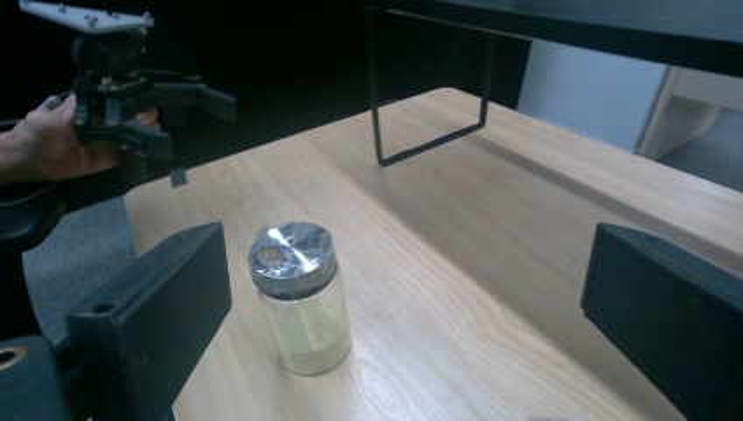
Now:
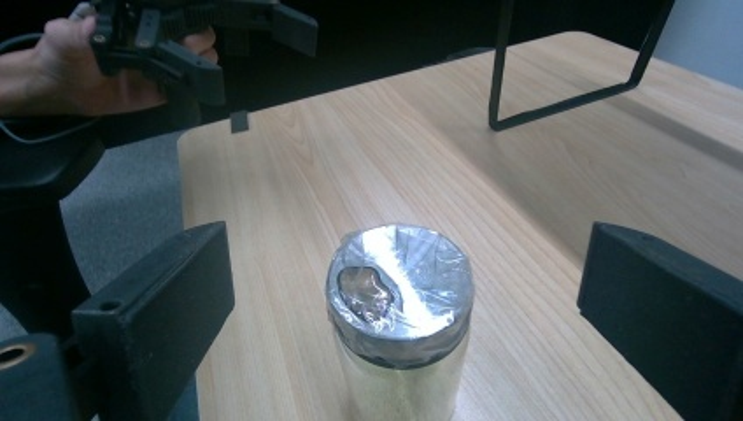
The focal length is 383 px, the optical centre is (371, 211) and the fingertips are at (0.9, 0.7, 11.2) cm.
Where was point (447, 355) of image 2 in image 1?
[324, 288]
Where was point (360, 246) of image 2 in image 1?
[267, 235]
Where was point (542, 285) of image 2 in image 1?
[411, 266]
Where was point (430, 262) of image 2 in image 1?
[308, 237]
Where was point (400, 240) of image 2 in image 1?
[290, 229]
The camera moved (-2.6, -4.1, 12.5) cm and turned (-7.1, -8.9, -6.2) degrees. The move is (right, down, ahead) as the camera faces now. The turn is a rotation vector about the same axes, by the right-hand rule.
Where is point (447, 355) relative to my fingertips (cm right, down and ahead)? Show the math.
Match in image 1: (324, 288)
Lens distortion: small
Corrected for the turn = (324, 288) rotated by (7.1, 8.9, 6.2) degrees = (379, 237)
Disparity in y = 237 - 355 = -118 px
Pixels from centre = 237 - 211 = 26 px
Depth = (focal length · move down - pixels from centre · move ahead) / disparity = (383 · (-4.1) - 26 · 12.5) / (-118) = (-1570.3 - 325) / (-118) = -1895.3 / (-118) = 16.1 cm
Right of the camera = (x - centre x) · depth / focal length = (447 - 371) · 16.1 / 383 = 3.2 cm
Down from the camera = (y - centre y) · depth / focal length = (355 - 211) · 16.1 / 383 = 6.1 cm
From the fingertips = (right, down, depth) - fingertips = (3.2, 6.1, 16.1) - (0.9, 0.7, 11.2) = (2.3, 5.4, 4.9) cm
Would the fingertips close on that exact spot? no
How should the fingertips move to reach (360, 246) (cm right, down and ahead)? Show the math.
Match in image 1: (267, 235)
Lens distortion: small
Corrected for the turn = (267, 235) rotated by (7.1, 8.9, 6.2) degrees = (329, 180)
Disparity in y = 180 - 246 = -66 px
Pixels from centre = 180 - 211 = -31 px
Depth = (focal length · move down - pixels from centre · move ahead) / disparity = (383 · (-4.1) - (-31) · 12.5) / (-66) = (-1570.3 - (-387.5)) / (-66) = -1182.8 / (-66) = 17.9 cm
Right of the camera = (x - centre x) · depth / focal length = (360 - 371) · 17.9 / 383 = -0.5 cm
Down from the camera = (y - centre y) · depth / focal length = (246 - 211) · 17.9 / 383 = 1.6 cm
From the fingertips = (right, down, depth) - fingertips = (-0.5, 1.6, 17.9) - (0.9, 0.7, 11.2) = (-1.4, 0.9, 6.7) cm
Would the fingertips close on that exact spot? no
